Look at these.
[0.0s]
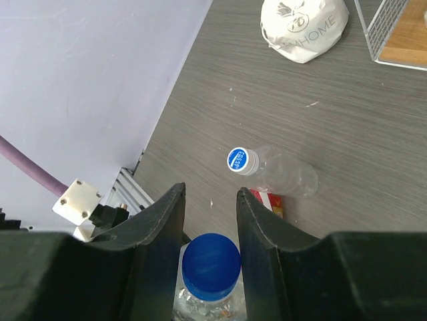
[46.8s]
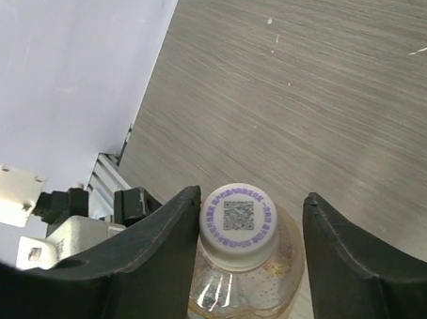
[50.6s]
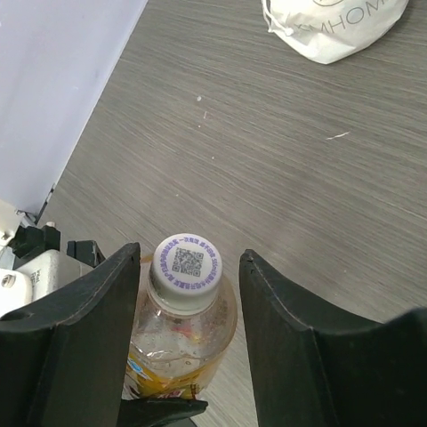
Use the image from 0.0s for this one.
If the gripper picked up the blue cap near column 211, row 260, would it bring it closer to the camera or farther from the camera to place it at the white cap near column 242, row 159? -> farther
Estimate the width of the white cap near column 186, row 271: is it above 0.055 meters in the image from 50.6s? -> No
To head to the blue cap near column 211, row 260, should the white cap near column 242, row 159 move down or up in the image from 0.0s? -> down
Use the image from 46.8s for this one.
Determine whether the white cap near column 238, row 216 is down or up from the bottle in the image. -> up
